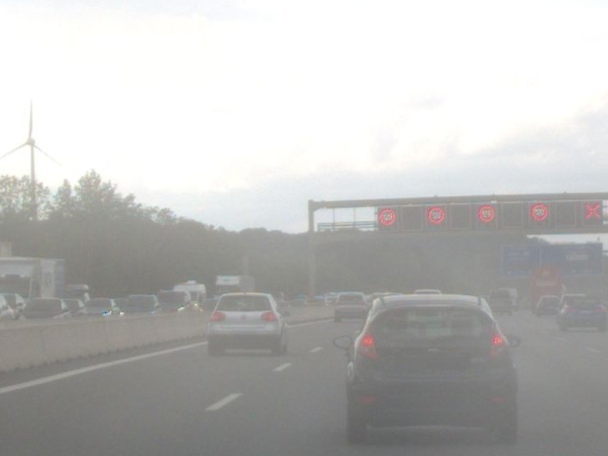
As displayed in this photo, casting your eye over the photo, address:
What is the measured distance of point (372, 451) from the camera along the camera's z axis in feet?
85.5

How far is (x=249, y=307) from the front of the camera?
214ft

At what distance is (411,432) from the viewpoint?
2659cm

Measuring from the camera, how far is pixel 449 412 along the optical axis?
25.9 m

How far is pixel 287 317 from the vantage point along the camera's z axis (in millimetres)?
65013
